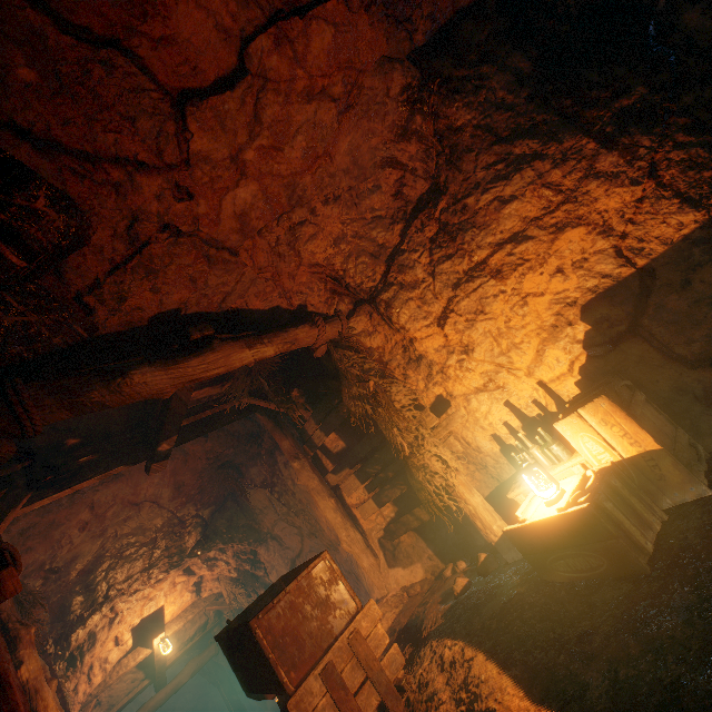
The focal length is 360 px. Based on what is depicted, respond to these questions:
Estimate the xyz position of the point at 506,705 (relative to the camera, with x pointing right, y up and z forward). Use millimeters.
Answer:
(1102, -2559, 2604)

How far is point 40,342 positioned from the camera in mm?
2895

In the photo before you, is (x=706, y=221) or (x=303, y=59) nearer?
(x=303, y=59)

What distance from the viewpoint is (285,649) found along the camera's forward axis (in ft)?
10.8

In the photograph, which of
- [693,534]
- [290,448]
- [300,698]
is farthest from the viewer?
[290,448]

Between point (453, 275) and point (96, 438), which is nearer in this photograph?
point (453, 275)

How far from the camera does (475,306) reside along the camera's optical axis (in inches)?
175

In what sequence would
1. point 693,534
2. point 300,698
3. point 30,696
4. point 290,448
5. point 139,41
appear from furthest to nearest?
point 290,448
point 30,696
point 300,698
point 693,534
point 139,41

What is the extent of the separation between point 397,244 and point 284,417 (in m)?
4.77

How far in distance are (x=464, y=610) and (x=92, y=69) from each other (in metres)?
5.52

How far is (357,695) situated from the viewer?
3.25m

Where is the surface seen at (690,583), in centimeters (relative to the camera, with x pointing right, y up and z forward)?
(230, -157, 245)

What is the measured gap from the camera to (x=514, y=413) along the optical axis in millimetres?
4707

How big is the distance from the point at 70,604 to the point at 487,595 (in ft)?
24.7

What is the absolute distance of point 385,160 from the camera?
13.9 ft

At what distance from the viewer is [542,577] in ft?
11.4

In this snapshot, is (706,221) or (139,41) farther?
(706,221)

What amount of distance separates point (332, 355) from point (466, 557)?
11.9 feet

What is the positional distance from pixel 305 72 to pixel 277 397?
4.21 metres

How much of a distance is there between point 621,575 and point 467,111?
435 cm

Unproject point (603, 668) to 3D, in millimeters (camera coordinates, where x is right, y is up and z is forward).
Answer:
(1655, -2087, 2381)

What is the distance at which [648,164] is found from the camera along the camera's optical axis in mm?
3066

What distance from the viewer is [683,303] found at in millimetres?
3201
